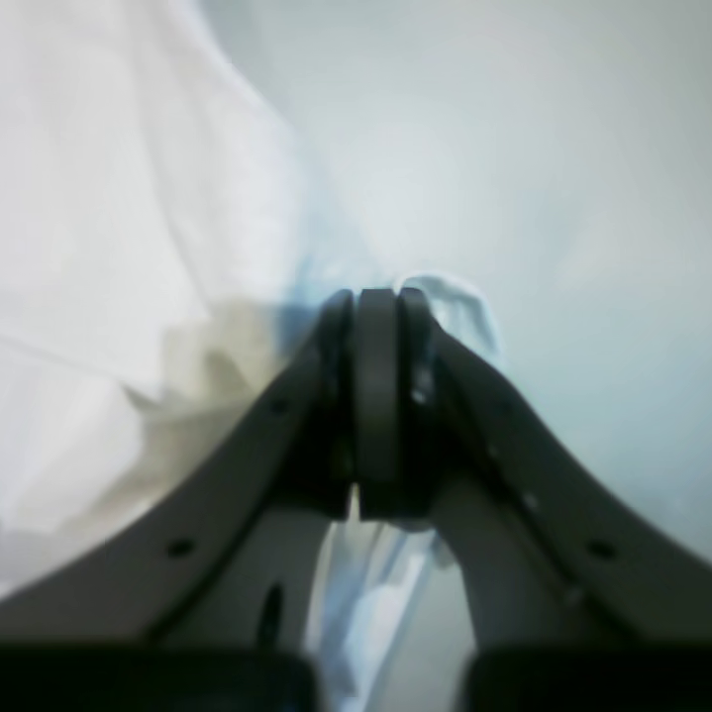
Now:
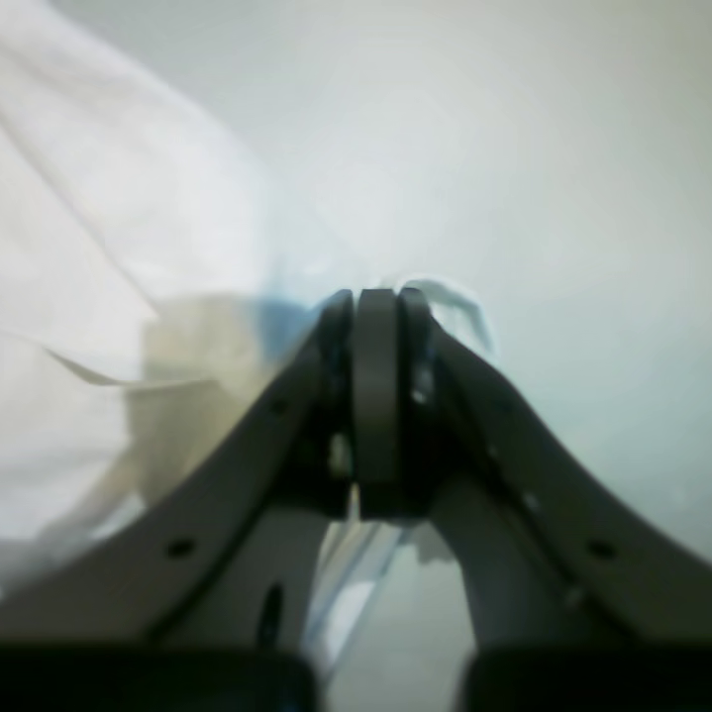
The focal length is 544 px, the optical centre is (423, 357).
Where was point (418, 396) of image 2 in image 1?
on the gripper
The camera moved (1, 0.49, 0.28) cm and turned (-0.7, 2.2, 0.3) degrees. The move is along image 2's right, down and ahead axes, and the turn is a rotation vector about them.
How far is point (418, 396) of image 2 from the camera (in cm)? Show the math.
Match in image 1: it moves with the camera, so can't triangulate
Estimated depth: about 9.6 cm
